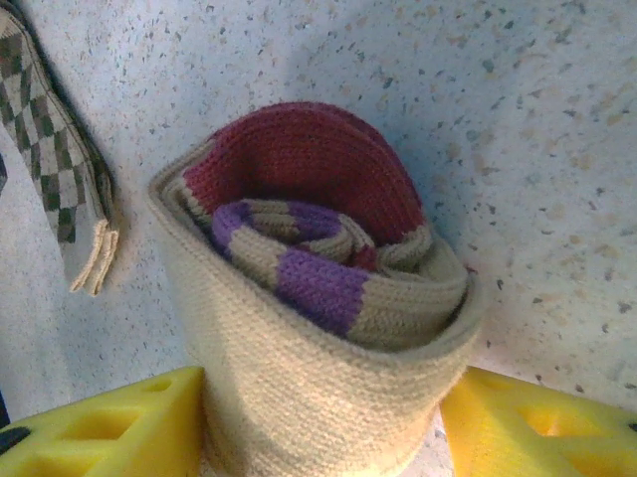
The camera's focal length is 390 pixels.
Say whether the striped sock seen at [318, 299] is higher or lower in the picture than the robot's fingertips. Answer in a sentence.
The striped sock seen at [318, 299] is higher in the picture.

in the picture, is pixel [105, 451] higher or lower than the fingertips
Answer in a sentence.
In the picture, pixel [105, 451] appears lower than the fingertips.

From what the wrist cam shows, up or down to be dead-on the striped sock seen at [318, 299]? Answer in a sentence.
Going by the hand-eye camera, the hand must shift toward the striped sock seen at [318, 299] up.

